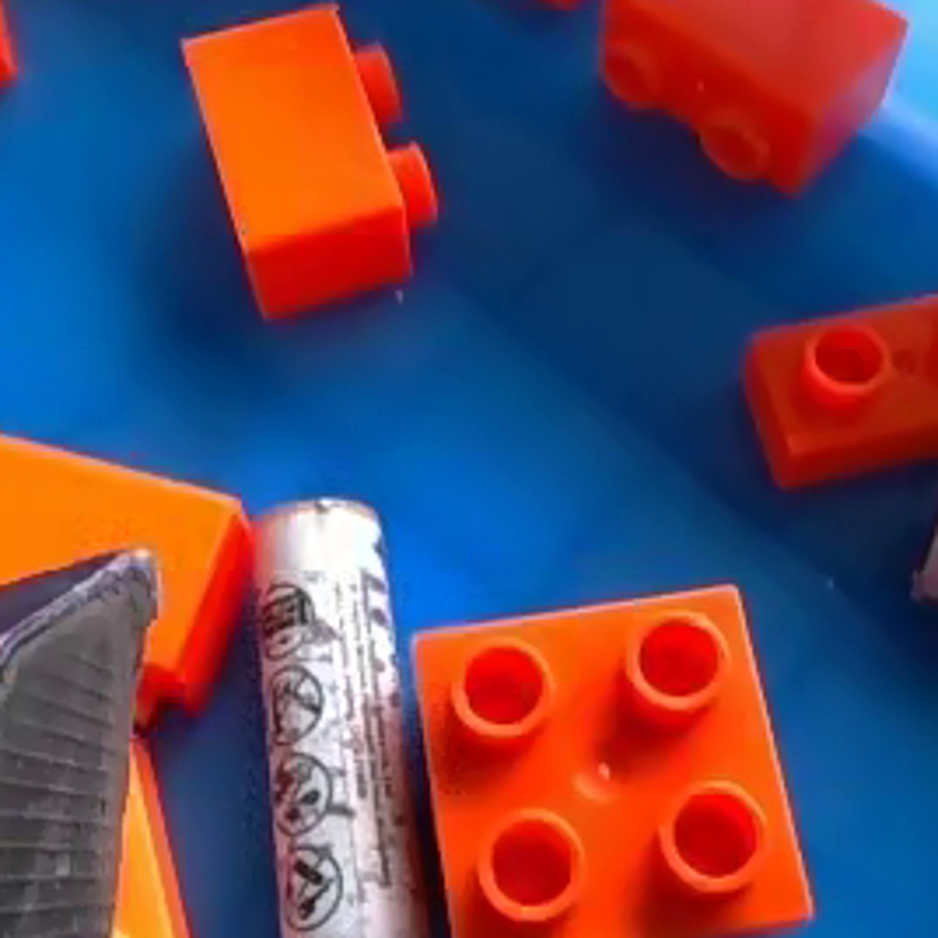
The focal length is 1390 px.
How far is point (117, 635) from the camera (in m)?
0.094
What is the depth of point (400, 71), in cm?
17.7
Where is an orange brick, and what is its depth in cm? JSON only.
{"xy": [600, 750], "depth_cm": 12.4}
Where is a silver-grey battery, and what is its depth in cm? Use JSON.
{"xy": [344, 831], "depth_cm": 12.7}
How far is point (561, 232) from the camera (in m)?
0.166
